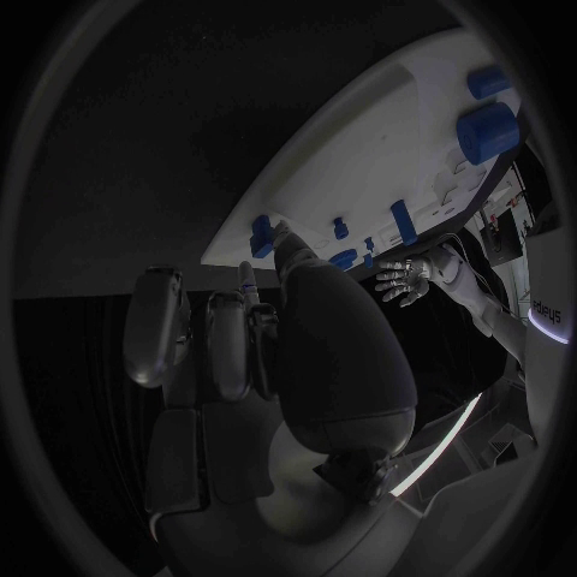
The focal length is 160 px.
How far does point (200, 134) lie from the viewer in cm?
6.4

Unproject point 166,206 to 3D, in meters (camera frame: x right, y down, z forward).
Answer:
(-0.088, -0.049, 0.095)

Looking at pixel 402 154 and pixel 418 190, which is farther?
pixel 418 190

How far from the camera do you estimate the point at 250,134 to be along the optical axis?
0.246 ft

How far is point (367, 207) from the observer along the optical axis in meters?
0.14

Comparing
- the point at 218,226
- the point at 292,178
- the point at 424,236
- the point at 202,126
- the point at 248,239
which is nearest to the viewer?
the point at 202,126

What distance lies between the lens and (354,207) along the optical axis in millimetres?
132

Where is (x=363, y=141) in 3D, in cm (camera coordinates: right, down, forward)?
(4.5, -6.7, 7.1)

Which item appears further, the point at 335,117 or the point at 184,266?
the point at 184,266

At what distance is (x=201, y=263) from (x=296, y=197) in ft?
0.44

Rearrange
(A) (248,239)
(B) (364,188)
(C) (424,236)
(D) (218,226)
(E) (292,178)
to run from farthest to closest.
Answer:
1. (C) (424,236)
2. (A) (248,239)
3. (D) (218,226)
4. (B) (364,188)
5. (E) (292,178)

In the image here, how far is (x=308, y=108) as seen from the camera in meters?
0.07

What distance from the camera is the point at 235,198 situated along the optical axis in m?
0.12

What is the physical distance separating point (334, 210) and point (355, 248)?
0.18 m

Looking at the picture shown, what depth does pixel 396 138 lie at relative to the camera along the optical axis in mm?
69

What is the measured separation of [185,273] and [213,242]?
0.254ft

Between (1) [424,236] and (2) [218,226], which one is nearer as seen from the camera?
(2) [218,226]

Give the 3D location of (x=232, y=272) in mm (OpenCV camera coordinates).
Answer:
(-81, -19, 239)

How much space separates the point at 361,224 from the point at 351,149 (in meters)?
0.10

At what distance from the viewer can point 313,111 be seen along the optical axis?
0.07 metres

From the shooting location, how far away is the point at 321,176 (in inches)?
3.60

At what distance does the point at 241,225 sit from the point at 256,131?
0.07m

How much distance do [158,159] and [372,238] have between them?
1.002ft
